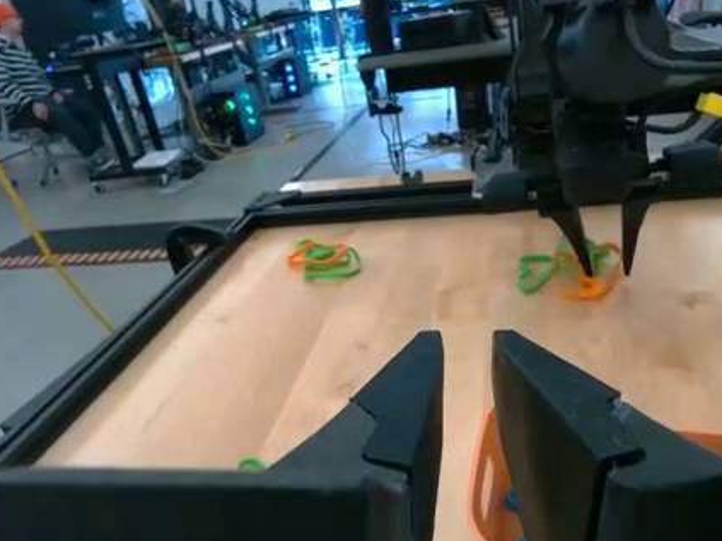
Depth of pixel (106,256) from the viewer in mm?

3111 mm, roughly.

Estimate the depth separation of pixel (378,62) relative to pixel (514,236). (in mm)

Roughly 422 mm farther from the camera.

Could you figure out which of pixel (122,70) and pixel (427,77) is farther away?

I think pixel (122,70).

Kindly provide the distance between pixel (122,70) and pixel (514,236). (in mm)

About 4196 mm, straight-line.

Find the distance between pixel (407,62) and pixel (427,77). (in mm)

That's roughly 45 mm.

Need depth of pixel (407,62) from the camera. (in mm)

974 mm.

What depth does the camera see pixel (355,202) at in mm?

It's roughly 728 mm from the lens.

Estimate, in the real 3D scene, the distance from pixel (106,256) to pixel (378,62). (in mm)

Somewhere around 2543 mm.

